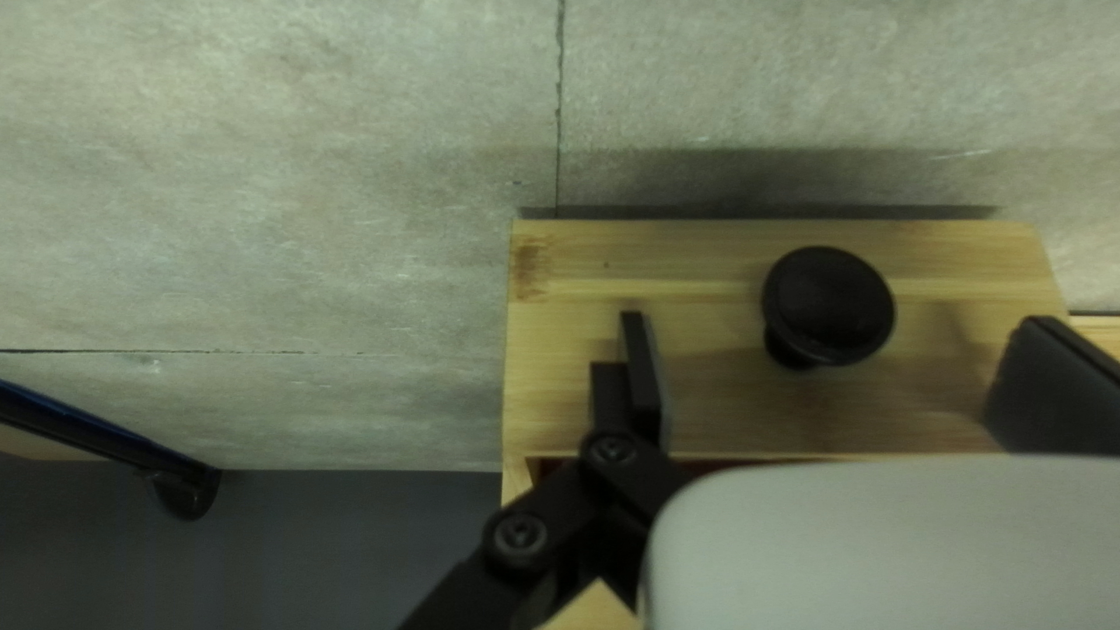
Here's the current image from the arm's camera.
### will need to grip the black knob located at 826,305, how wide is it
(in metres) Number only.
0.032

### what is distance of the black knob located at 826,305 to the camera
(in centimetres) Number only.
15.8

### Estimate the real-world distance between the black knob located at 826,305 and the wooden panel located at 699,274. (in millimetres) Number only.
34

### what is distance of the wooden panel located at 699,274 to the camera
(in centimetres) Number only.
17.4

